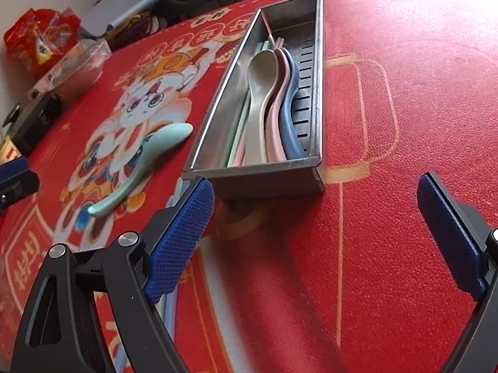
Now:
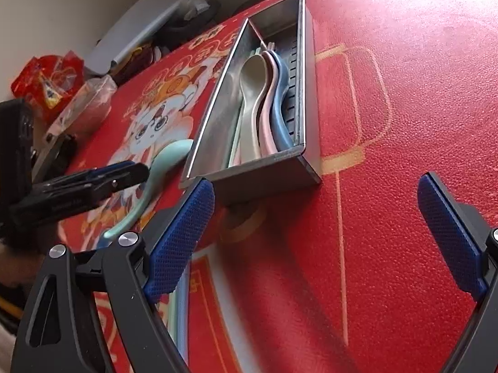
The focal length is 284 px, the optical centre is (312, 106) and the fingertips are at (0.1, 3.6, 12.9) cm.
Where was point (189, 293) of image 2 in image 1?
[178, 284]
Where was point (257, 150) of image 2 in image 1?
[264, 150]
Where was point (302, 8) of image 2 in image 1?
[320, 11]
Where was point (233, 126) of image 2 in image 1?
[236, 119]
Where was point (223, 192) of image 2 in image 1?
[224, 189]
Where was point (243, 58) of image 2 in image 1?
[252, 50]
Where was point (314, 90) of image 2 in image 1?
[324, 98]
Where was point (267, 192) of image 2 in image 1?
[271, 195]
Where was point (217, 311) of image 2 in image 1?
[209, 305]
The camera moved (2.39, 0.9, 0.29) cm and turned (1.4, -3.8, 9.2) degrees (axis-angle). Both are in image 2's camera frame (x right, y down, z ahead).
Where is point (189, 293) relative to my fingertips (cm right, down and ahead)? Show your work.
Same point in image 1: (178, 284)
Lens distortion: too large to triangulate
Depth ≈ 15.1 cm
Right of the camera ≈ -8.5 cm
Down from the camera ≈ 13.0 cm
From the fingertips = (right, down, depth) − fingertips = (-8.5, 13.0, 15.1) − (0.1, 3.6, 12.9) = (-8.6, 9.4, 2.2) cm
Is that point where the fingertips would close? no
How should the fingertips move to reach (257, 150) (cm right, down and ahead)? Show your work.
Same point in image 1: (264, 150)
Lens distortion: small
Corrected for the turn = (264, 150) rotated by (-1.4, 3.8, -9.2) degrees = (291, 162)
Disparity in x = 291 − 257 = 34 px
Pixels from centre = 291 − 312 = -21 px
Depth = (focal length × move right − pixels from centre × move ahead) ÷ disparity = (284 × 2.39 − (-21) × 0.29) ÷ 34 = (678.76 − (-6.09)) ÷ 34 = 684.85 ÷ 34 = 20.1 cm
Right of the camera = (x − centre x) × depth ÷ focal length = (257 − 312) × 20.1 ÷ 284 = -3.9 cm
Down from the camera = (y − centre y) × depth ÷ focal length = (150 − 106) × 20.1 ÷ 284 = 3.1 cm
From the fingertips = (right, down, depth) − fingertips = (-3.9, 3.1, 20.1) − (0.1, 3.6, 12.9) = (-4.0, -0.5, 7.2) cm
Is that point where the fingertips would close? no
